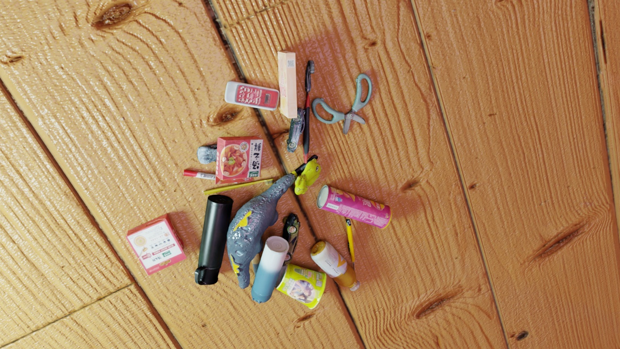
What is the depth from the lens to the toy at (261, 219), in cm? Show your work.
Opposite edges: (291, 173), (241, 288)
True size across the view ≈ 33.7 cm
Size in pixels = √((291 - 241)² + (288 - 173)²) = 125 px
Focal length ≈ 440 px
Depth = focal length · true size / size in pixels = 440 · 33.7 / 125 = 118.6 cm
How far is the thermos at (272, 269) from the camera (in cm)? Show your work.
Opposite edges: (280, 236), (258, 302)
True size across the view ≈ 19.4 cm
Size in pixels = √((280 - 258)² + (302 - 236)²) = 70 px
Depth = focal length · true size / size in pixels = 440 · 19.4 / 70 = 121.9 cm
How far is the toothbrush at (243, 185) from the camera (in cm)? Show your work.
Opposite edges: (203, 193), (274, 179)
True size across the view ≈ 19.4 cm
Size in pixels = √((274 - 203)² + (193 - 179)²) = 72 px
Depth = focal length · true size / size in pixels = 440 · 19.4 / 72 = 118.6 cm
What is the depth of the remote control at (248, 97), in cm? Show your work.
Opposite edges: (225, 90), (278, 100)
True size across the view ≈ 13.9 cm
Size in pixels = √((278 - 225)² + (100 - 90)²) = 54 px
Depth = focal length · true size / size in pixels = 440 · 13.9 / 54 = 113.3 cm
